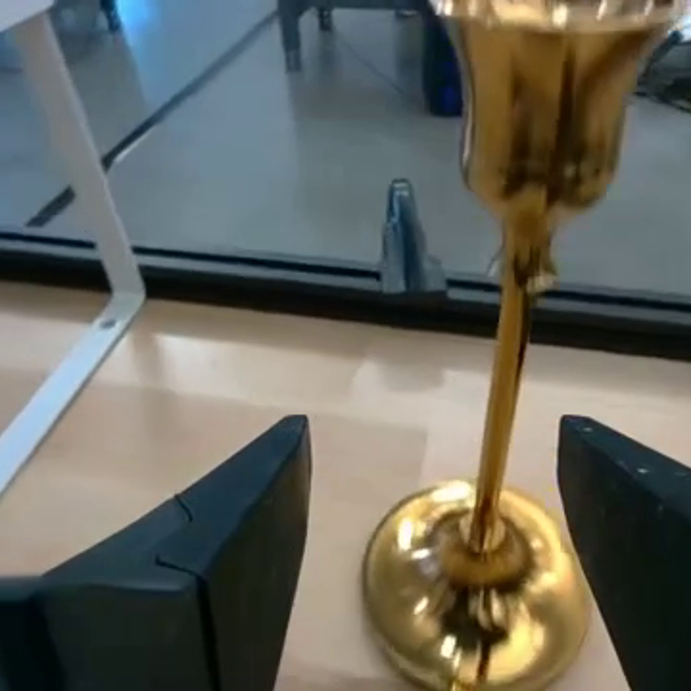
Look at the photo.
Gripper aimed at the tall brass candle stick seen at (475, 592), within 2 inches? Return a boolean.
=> false
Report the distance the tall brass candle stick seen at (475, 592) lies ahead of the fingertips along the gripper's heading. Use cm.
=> 3.6 centimetres
